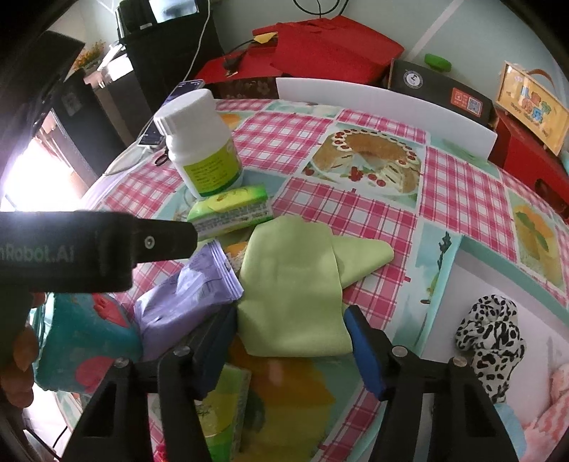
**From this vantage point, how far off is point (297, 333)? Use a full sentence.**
From the viewpoint of this photo, point (297, 333) is 10.6 centimetres away.

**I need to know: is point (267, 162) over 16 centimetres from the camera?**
Yes

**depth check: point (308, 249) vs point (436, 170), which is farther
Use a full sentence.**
Of point (308, 249) and point (436, 170), the more remote from the camera is point (436, 170).

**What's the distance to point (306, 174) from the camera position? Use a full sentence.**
The depth at point (306, 174) is 20.2 centimetres.

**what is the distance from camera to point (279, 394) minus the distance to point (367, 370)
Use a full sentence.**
From the viewpoint, point (279, 394) is farther than point (367, 370) by approximately 3.3 centimetres.

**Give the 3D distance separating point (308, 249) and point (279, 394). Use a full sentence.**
The real-world distance between point (308, 249) and point (279, 394) is approximately 9.5 centimetres.

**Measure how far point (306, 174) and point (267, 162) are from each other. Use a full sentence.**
The actual distance between point (306, 174) and point (267, 162) is close to 4.8 centimetres.

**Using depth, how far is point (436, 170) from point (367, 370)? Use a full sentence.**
Between point (436, 170) and point (367, 370), the distance is 21.9 centimetres.

